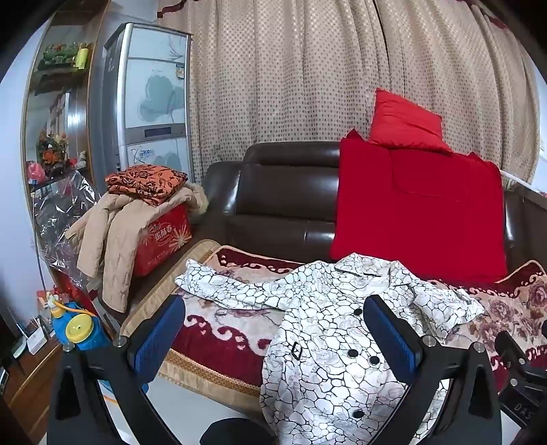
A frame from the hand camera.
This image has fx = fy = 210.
deeper object, the point at (x=412, y=180) vs the point at (x=235, y=71):
the point at (x=235, y=71)
deeper object, the point at (x=137, y=214) vs the point at (x=251, y=128):
the point at (x=251, y=128)
deeper object, the point at (x=143, y=201) vs the point at (x=168, y=150):
the point at (x=168, y=150)
